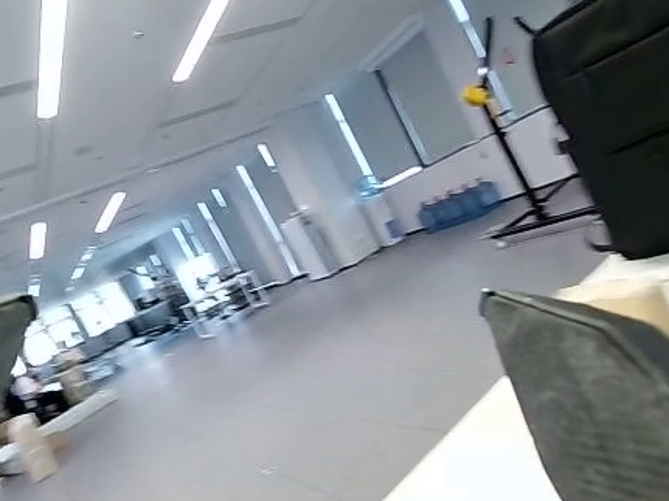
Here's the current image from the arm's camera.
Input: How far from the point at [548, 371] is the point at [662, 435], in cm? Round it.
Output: about 2 centimetres
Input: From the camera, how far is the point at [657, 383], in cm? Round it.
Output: about 6 centimetres
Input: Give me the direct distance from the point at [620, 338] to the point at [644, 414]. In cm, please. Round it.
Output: about 1 centimetre
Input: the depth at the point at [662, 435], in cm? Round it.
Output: about 6 centimetres
